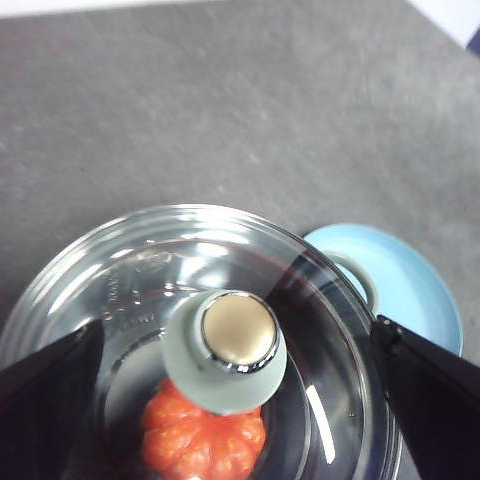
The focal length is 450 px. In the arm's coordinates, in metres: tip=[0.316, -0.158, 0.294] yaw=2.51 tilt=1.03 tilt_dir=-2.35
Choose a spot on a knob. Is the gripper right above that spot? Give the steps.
Knob: at (226, 350)
Where the gripper would land: (175, 455)
Offset right in the image ≈ 0.014 m
Offset up in the image ≈ 0.032 m
Image right, in the arm's axes = (cos(yaw), sin(yaw)) = (cos(2.51), sin(2.51)) = (-0.807, 0.590)
Image up, in the arm's axes = (-sin(yaw), cos(yaw)) = (-0.590, -0.807)
Move = offset right * image right + offset up * image up = 0.014 * (-0.807, 0.590) + 0.032 * (-0.590, -0.807) = (-0.030, -0.018) m
Target = tip + move = (0.316, -0.158) + (-0.030, -0.018) = (0.286, -0.176) m
Length of the move = sqrt((-0.030)^2 + (-0.018)^2) = 0.035 m
Lined up (within 0.02 m)? 0.035 >= 0.02, so no
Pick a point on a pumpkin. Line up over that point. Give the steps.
Pumpkin: at (202, 440)
Where the gripper would land: (175, 455)
Offset right in the image ≈ 0.014 m
Offset up in the image ≈ 0.008 m
Image right, in the arm's axes = (cos(yaw), sin(yaw)) = (cos(2.51), sin(2.51)) = (-0.807, 0.590)
Image up, in the arm's axes = (-sin(yaw), cos(yaw)) = (-0.590, -0.807)
Move = offset right * image right + offset up * image up = 0.014 * (-0.807, 0.590) + 0.008 * (-0.590, -0.807) = (-0.016, 0.002) m
Target = tip + move = (0.316, -0.158) + (-0.016, 0.002) = (0.300, -0.156) m
Length of the move = sqrt((-0.016)^2 + 0.002^2) = 0.016 m
Lined up before the move (within 0.02 m)? 0.016 < 0.02, so yes
